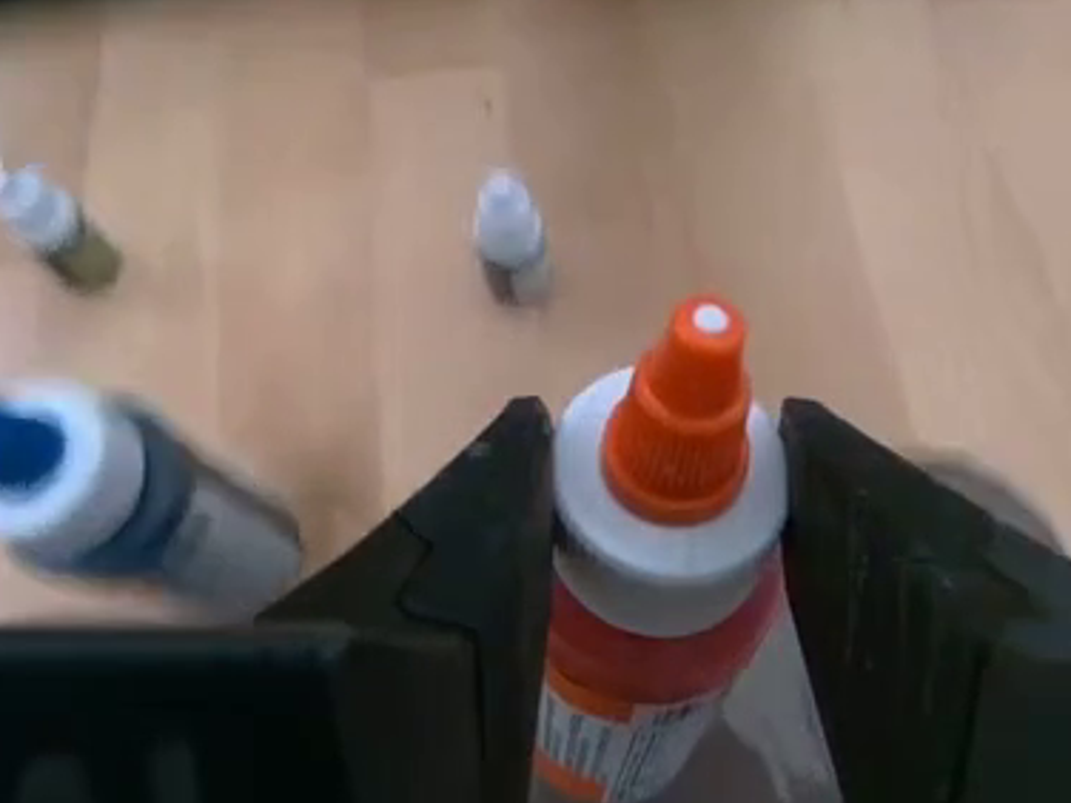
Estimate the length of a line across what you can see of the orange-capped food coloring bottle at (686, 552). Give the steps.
Physical size: about 2.2 cm
Edges: (562, 545), (775, 558)
Size in the image = sqrt((775 - 562)^2 + (558 - 545)^2) = 213 px
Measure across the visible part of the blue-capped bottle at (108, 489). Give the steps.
Physical size: about 3.2 cm
Edges: (85, 575), (132, 402)
Size in the image = sqrt((132 - 85)^2 + (575 - 402)^2) = 179 px
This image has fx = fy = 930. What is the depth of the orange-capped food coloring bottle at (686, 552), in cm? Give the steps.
Distance from the camera = focal length * physical size / size in the image = 930 * 2.2 / 213 = 9.6 cm
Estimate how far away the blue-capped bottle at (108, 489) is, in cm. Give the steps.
Distance from the camera = focal length * physical size / size in the image = 930 * 3.2 / 179 = 16.6 cm
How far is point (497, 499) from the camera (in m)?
0.081
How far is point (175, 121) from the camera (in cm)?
30.7
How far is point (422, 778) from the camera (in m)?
0.049
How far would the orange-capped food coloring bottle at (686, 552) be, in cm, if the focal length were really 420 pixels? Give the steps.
Distance from the camera = focal length * physical size / size in the image = 420 * 2.2 / 213 = 4.3 cm
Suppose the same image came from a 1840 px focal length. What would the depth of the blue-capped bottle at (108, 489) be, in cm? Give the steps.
Distance from the camera = focal length * physical size / size in the image = 1840 * 3.2 / 179 = 32.9 cm
